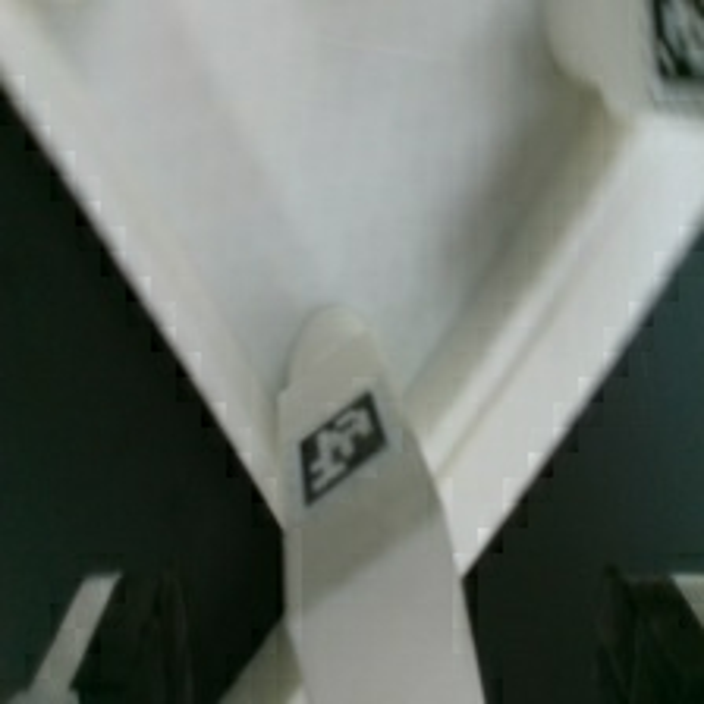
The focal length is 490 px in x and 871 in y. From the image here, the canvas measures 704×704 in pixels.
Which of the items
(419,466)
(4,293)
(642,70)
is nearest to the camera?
(419,466)

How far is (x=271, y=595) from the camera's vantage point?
187mm

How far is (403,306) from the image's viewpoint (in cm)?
17.6

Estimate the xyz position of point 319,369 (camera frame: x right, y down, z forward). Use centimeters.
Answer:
(-1.2, 0.4, 15.1)

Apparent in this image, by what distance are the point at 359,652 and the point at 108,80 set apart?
4.79 inches

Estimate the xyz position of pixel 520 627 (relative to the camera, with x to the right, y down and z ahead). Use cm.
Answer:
(6.8, 6.6, 20.7)

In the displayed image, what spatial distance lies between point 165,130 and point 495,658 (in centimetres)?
16.9

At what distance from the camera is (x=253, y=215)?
162 mm

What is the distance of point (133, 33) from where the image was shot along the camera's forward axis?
0.148 meters

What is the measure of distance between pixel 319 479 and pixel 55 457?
106 millimetres

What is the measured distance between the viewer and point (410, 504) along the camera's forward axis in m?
0.095

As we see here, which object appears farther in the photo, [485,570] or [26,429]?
[485,570]

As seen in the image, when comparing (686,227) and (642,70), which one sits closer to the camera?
(642,70)

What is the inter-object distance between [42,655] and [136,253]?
100 millimetres

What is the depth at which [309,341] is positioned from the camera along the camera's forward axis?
16.8 centimetres

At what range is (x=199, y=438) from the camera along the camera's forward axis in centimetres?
17.3

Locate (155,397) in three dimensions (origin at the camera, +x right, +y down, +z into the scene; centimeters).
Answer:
(-6.8, 1.0, 16.8)

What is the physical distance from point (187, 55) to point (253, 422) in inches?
2.61

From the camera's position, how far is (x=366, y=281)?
172mm

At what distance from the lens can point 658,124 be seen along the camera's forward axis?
0.152m

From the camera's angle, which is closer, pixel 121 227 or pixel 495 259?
pixel 121 227

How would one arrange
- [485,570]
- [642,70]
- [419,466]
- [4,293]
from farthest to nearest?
[485,570], [4,293], [642,70], [419,466]
